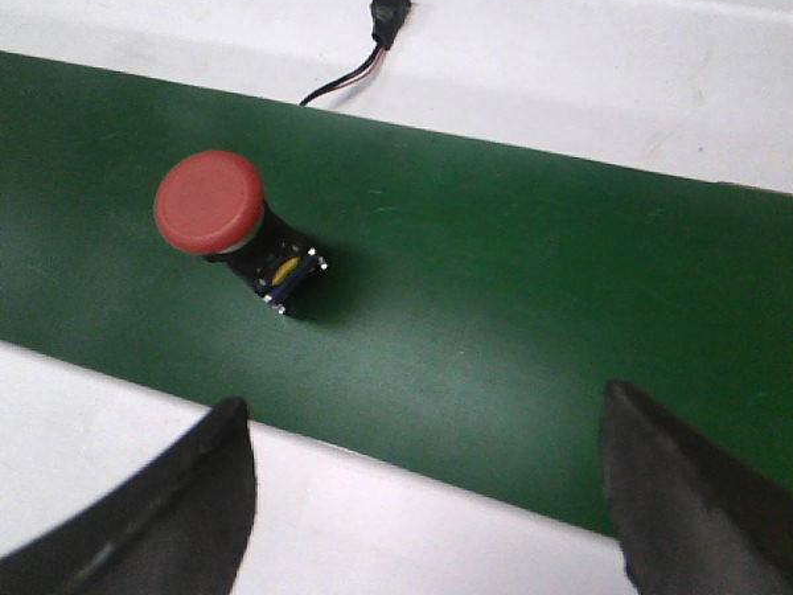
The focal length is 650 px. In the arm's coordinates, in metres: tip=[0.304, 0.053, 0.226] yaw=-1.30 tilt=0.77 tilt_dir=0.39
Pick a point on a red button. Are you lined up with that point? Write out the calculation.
Red button: pixel (209, 198)
Going straight down, the gripper lands at: (482, 495)
Offset right in the picture ≈ -0.080 m
Offset up in the picture ≈ 0.089 m
Picture right, in the arm's axes = (cos(yaw), sin(yaw)) = (cos(-1.30), sin(-1.30)) = (0.267, -0.964)
Picture up, in the arm's axes = (-sin(yaw), cos(yaw)) = (0.964, 0.267)
Move = offset right · picture right + offset up · picture up = -0.080 · (0.267, -0.964) + 0.089 · (0.964, 0.267) = (0.064, 0.101) m
Goal = tip + move = (0.304, 0.053) + (0.064, 0.101) = (0.368, 0.154) m
Length of the move = √(0.064² + 0.101²) = 0.120 m
Lined up (within 0.02 m)? 0.120 ≥ 0.02, so no
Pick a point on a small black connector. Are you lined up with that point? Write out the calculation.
Small black connector: pixel (391, 3)
Going straight down, the gripper lands at: (482, 495)
Offset right in the picture ≈ -0.042 m
Offset up in the picture ≈ 0.291 m
Picture right, in the arm's axes = (cos(yaw), sin(yaw)) = (cos(-1.30), sin(-1.30)) = (0.267, -0.964)
Picture up, in the arm's axes = (-sin(yaw), cos(yaw)) = (0.964, 0.267)
Move = offset right · picture right + offset up · picture up = -0.042 · (0.267, -0.964) + 0.291 · (0.964, 0.267) = (0.269, 0.118) m
Goal = tip + move = (0.304, 0.053) + (0.269, 0.118) = (0.573, 0.171) m
Length of the move = √(0.269² + 0.118²) = 0.294 m
Lined up (within 0.02 m)? 0.294 ≥ 0.02, so no
